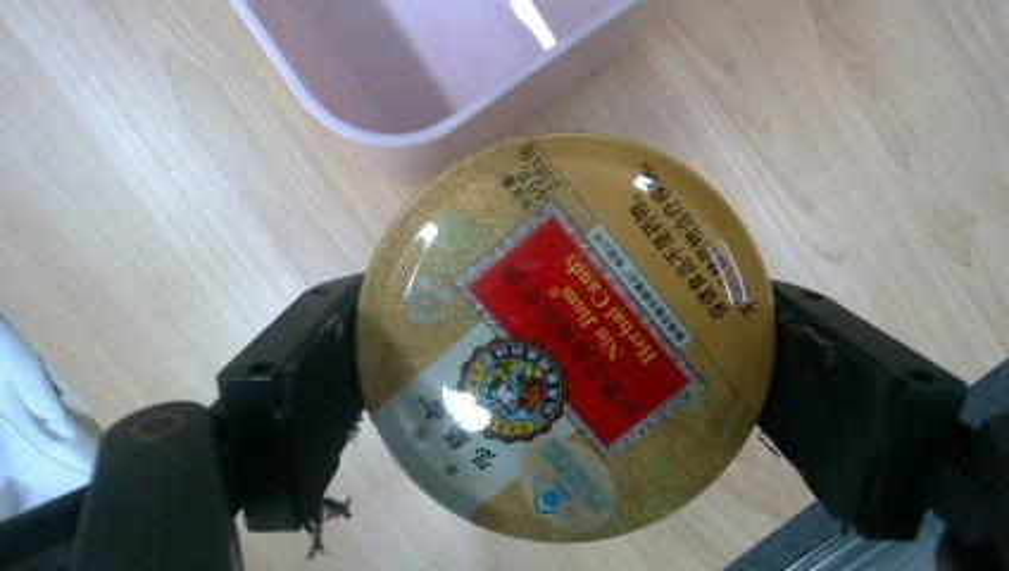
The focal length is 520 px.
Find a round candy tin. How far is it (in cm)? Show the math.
Position in the image: (565, 305)
Edges: (358, 339), (772, 339)
Span in pixels = 772 − 358 = 414 px
Real span ≈ 6.7 cm
Depth = focal length × real span ÷ span in pixels = 520 × 6.7 ÷ 414 = 8.4 cm
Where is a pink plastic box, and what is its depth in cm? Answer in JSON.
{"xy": [415, 74], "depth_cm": 23.9}
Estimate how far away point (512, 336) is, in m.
0.081
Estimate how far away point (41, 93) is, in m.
0.223
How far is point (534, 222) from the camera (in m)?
0.080
